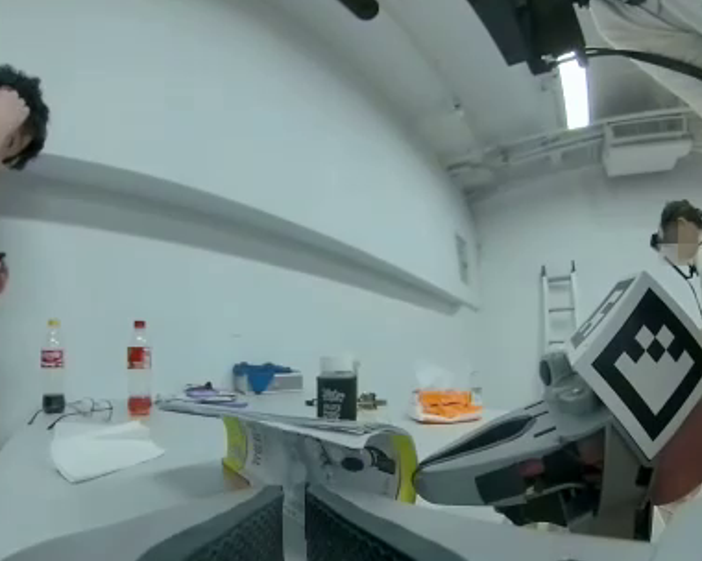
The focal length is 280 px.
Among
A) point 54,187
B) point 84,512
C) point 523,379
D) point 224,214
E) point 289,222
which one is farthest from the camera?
point 523,379

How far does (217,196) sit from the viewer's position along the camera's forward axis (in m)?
0.950

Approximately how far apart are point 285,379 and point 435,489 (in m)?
0.944

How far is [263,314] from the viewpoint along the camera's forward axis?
1163 mm

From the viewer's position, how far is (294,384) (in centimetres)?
102.5

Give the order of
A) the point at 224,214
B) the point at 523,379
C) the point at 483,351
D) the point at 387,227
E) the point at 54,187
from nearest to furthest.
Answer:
the point at 54,187, the point at 224,214, the point at 387,227, the point at 523,379, the point at 483,351

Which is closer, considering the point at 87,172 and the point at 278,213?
the point at 87,172

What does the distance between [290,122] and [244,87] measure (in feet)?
0.909

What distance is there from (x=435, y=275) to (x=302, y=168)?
1.437 m

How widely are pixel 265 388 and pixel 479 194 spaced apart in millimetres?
3690

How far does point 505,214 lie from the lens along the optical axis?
3467mm

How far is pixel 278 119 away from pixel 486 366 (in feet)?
10.986

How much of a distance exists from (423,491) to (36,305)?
1.030m

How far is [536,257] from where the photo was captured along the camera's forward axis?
10.476 feet

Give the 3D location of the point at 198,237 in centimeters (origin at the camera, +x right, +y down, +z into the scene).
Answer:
(-57.8, -19.1, 100.1)

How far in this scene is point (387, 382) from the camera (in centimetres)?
180.9

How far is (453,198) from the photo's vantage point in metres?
3.156

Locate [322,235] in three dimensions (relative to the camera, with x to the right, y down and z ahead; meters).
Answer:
(-0.131, -0.217, 1.354)

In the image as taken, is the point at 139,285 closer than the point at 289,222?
Yes

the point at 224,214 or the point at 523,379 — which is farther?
the point at 523,379

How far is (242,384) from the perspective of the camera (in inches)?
36.31

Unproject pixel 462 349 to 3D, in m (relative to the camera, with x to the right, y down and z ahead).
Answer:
(1.261, 0.726, 3.056)

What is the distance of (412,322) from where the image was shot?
2205mm
